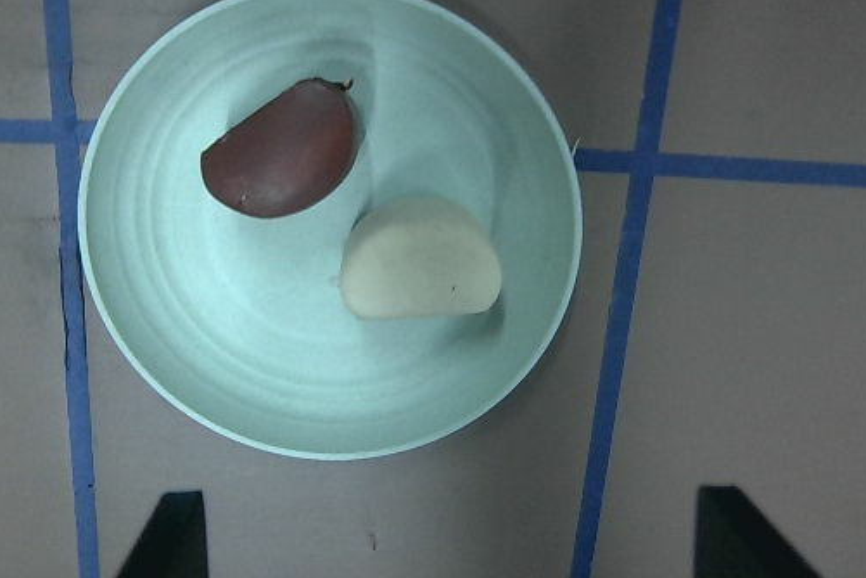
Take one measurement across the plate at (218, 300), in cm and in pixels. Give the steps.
Actual size ≈ 19.7 cm
Opposite edges: (80, 219), (579, 219)
Size in the image = 579 - 80 = 499 px
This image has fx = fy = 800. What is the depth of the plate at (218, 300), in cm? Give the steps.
Depth = focal length · actual size / size in the image = 800 · 19.7 / 499 = 31.6 cm
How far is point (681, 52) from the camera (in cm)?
32.1
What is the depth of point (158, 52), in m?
0.296
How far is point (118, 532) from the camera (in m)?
0.388
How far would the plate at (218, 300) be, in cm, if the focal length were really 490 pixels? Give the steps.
Depth = focal length · actual size / size in the image = 490 · 19.7 / 499 = 19.3 cm
